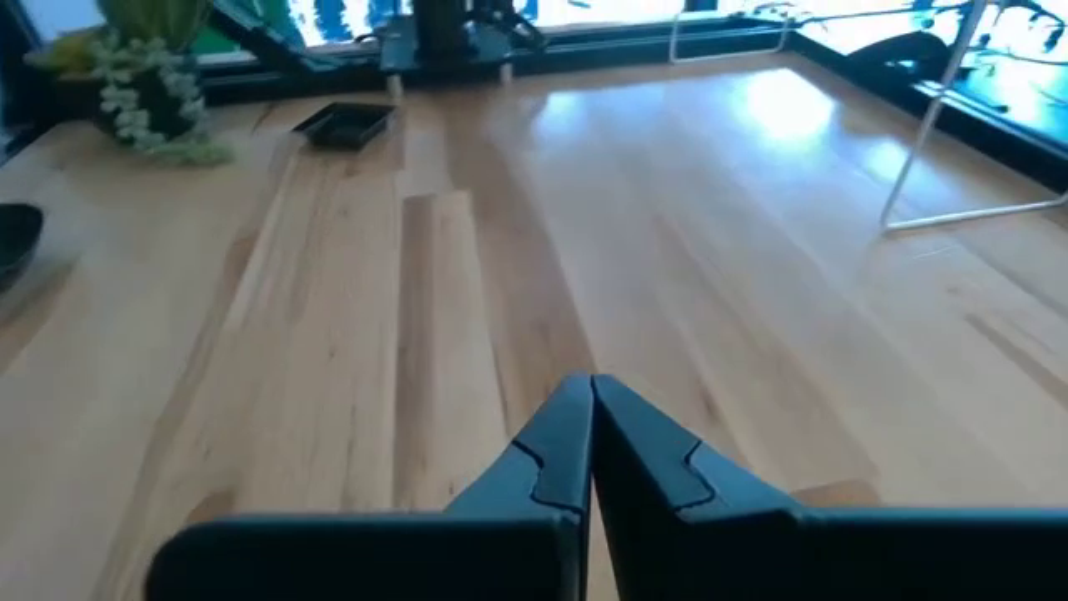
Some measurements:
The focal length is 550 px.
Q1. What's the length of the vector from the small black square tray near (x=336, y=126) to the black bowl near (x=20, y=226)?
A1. approximately 20.6 cm

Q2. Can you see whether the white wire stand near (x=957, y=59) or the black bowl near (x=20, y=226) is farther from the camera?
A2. the black bowl

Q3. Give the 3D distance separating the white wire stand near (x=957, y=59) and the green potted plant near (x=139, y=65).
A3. approximately 52.5 cm

